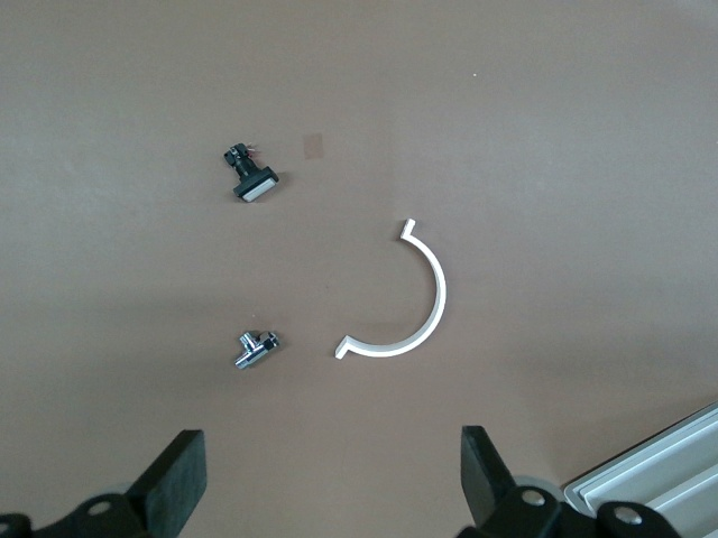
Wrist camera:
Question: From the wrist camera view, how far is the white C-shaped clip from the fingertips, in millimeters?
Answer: I estimate 380 mm.

